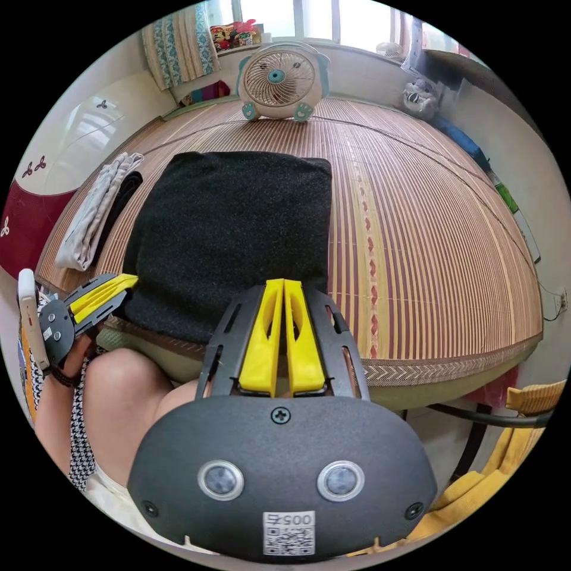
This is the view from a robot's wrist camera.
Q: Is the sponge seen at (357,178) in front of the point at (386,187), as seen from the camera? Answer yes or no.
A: No sponge visible.
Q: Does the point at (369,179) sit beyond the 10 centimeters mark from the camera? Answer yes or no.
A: Yes.
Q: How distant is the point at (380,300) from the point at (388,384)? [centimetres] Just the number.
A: 12.2
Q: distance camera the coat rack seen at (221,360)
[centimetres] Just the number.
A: Not found.
